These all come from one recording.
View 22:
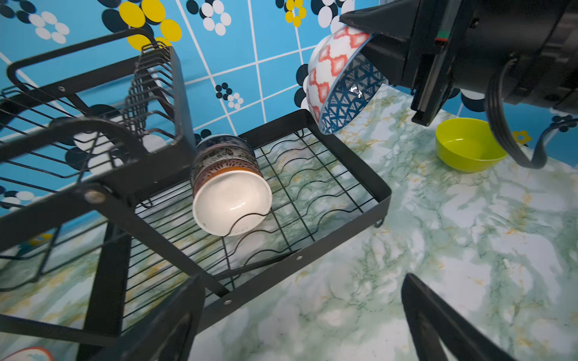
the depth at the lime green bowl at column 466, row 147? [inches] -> 15.8
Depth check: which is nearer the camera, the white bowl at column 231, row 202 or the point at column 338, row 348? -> point at column 338, row 348
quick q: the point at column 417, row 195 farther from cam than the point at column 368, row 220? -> Yes
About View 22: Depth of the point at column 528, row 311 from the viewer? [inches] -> 9.3
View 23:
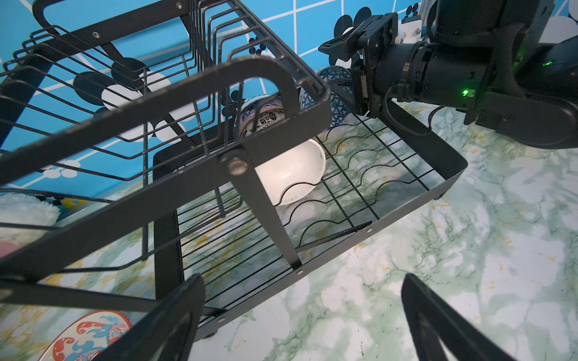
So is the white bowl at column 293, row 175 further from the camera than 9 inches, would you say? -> Yes
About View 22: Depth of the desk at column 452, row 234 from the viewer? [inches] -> 12.0
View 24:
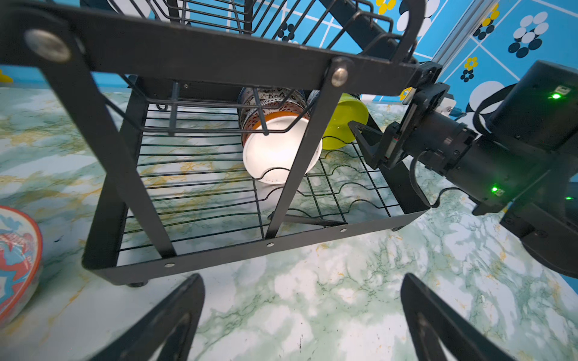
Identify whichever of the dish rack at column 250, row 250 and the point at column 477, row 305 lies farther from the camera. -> point at column 477, row 305
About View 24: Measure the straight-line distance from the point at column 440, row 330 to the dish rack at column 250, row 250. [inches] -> 7.4
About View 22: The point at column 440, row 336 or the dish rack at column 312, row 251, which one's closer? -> point at column 440, row 336
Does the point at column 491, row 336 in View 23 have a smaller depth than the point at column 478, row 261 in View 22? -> Yes
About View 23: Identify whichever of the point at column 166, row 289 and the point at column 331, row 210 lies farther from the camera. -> point at column 331, row 210
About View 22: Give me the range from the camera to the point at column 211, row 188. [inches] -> 13.0
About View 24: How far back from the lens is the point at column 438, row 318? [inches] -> 2.8
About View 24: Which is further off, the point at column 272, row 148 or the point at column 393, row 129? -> point at column 272, row 148
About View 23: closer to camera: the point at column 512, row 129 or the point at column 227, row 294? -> point at column 512, row 129
